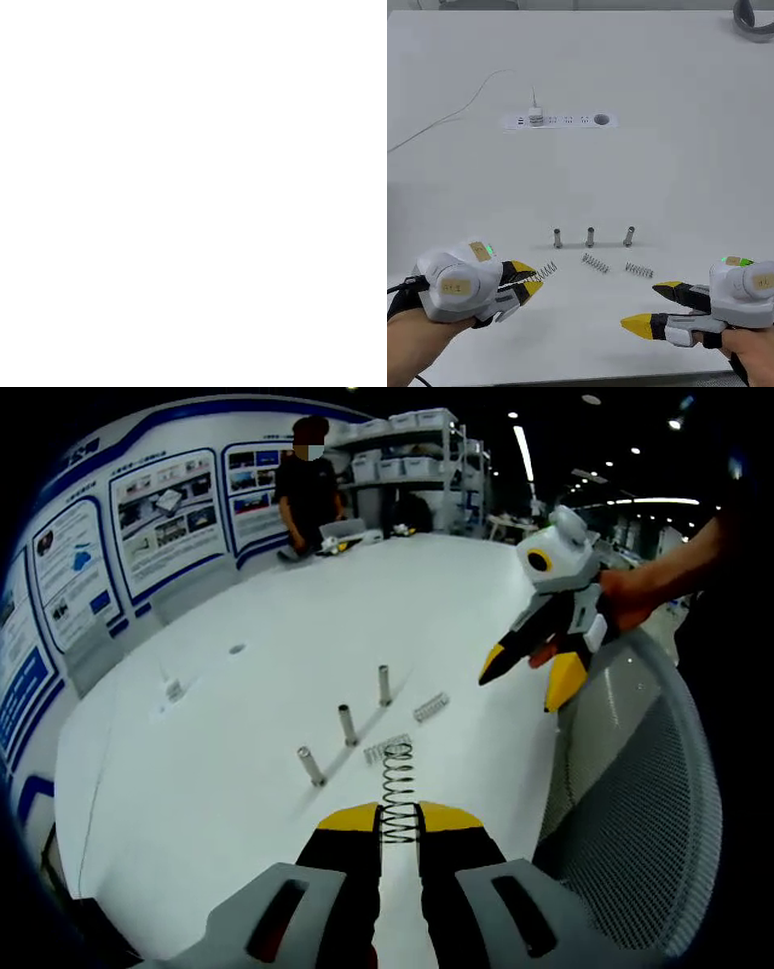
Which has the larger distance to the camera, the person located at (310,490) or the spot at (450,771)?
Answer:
The person located at (310,490).
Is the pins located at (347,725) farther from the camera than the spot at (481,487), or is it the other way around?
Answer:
The spot at (481,487).
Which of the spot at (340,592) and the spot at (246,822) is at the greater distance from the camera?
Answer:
The spot at (340,592).
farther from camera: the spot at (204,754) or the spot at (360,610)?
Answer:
The spot at (360,610).
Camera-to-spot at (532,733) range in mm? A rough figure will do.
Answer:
288mm.
